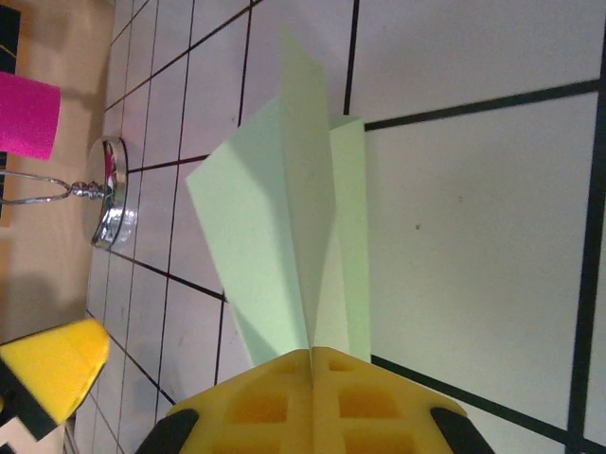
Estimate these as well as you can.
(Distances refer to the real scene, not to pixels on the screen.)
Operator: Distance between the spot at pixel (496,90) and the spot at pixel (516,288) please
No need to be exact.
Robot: 7 cm
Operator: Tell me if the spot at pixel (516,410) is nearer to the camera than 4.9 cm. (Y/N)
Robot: N
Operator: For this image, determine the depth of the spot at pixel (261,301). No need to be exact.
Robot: 14 cm
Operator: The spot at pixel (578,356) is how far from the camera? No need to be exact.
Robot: 10 cm
